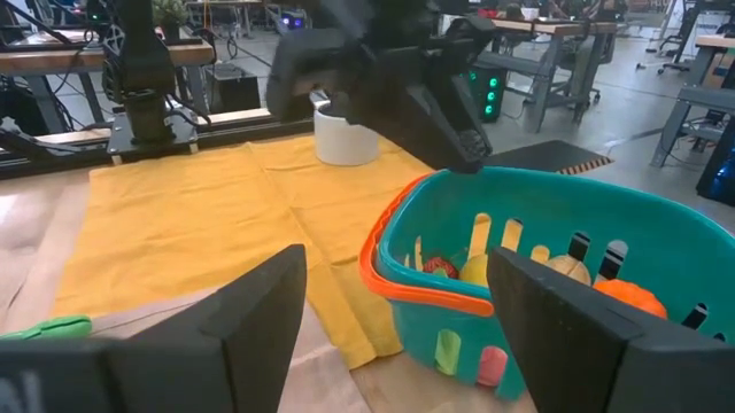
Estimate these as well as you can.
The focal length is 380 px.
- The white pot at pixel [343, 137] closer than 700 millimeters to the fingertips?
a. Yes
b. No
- a
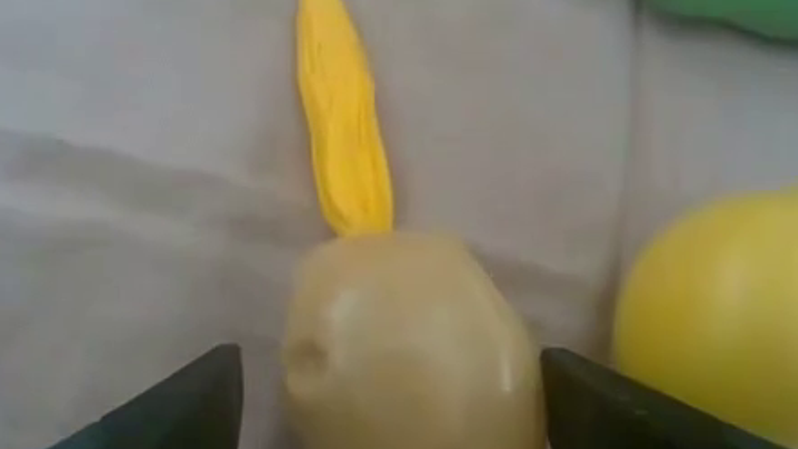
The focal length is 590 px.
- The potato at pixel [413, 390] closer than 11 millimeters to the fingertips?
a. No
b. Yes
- a
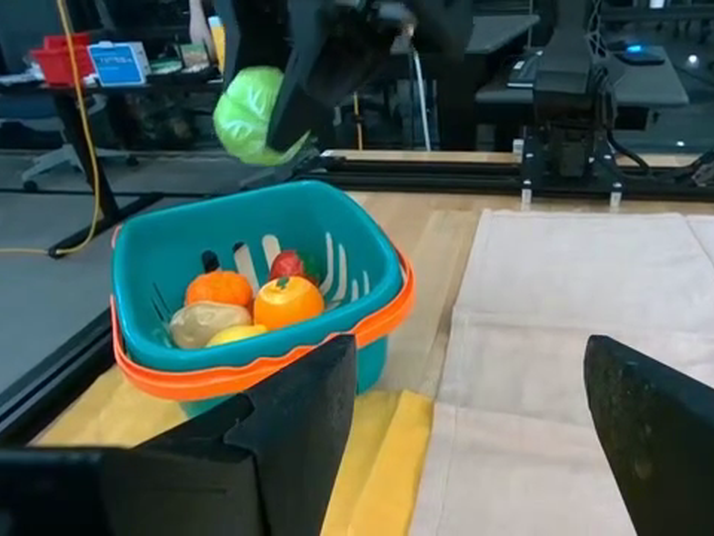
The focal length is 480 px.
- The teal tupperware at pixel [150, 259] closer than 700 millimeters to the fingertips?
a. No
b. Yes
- b
